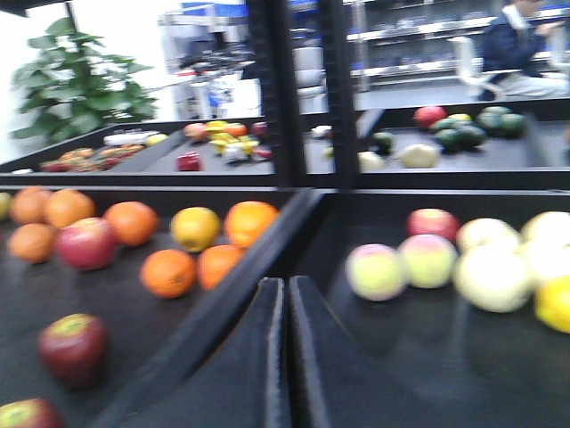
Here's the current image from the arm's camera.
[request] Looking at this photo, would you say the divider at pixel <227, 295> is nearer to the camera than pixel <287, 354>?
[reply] no
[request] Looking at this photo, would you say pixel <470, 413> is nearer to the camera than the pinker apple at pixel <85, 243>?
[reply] yes
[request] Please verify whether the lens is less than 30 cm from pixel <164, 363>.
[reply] no
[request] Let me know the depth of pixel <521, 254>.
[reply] 58.8 cm
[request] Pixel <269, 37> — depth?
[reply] 82.0 cm
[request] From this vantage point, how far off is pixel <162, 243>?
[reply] 88.9 cm
